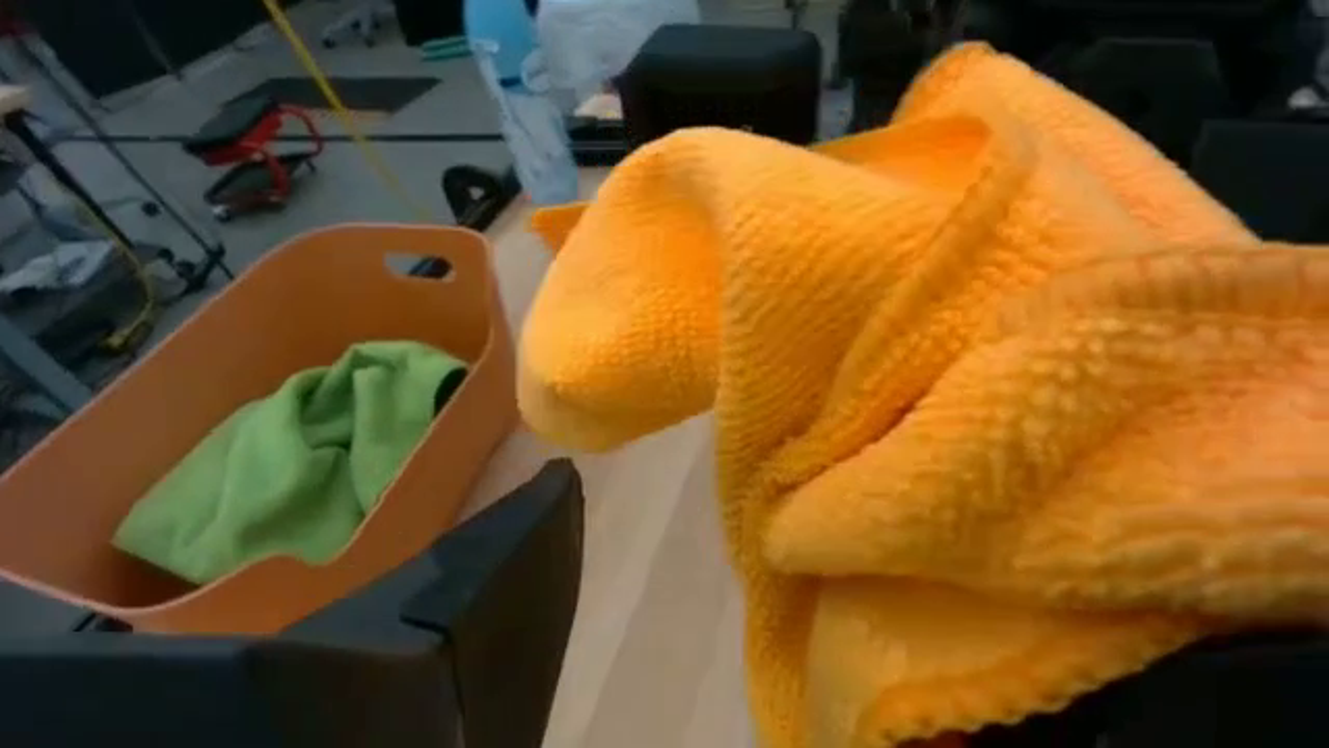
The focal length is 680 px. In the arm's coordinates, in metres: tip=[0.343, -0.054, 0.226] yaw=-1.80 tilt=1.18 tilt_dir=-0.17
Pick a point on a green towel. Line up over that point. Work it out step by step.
Green towel: at (283, 476)
Going straight down, the gripper lands: below the picture
Error right in the picture ~ -0.244 m
Error up in the picture ~ 0.162 m
Picture right, in the arm's axes = (cos(yaw), sin(yaw)) = (cos(-1.80), sin(-1.80)) = (-0.227, -0.974)
Picture up, in the arm's axes = (-sin(yaw), cos(yaw)) = (0.974, -0.227)
Move = error right * picture right + error up * picture up = -0.244 * (-0.227, -0.974) + 0.162 * (0.974, -0.227) = (0.213, 0.201) m
Target = tip + move = (0.343, -0.054) + (0.213, 0.201) = (0.556, 0.147) m
Length of the move = sqrt(0.213**2 + 0.201**2) = 0.293 m
Lined up before moving (within 0.02 m)? 0.293 >= 0.02, so no
